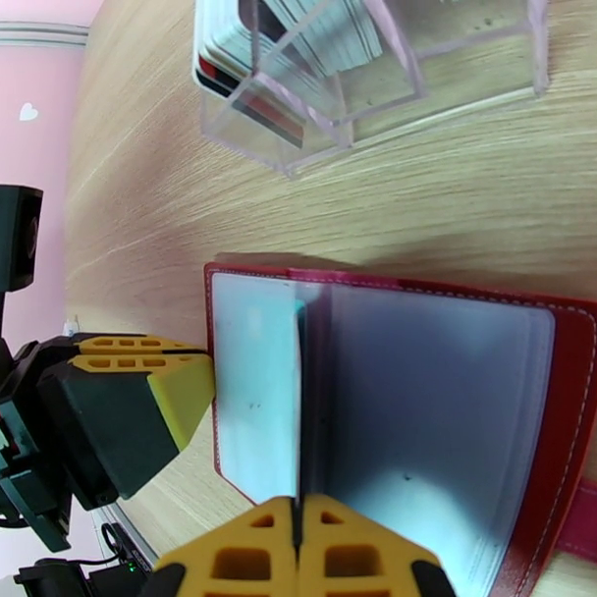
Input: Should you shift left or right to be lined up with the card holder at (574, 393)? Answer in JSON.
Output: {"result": "right"}
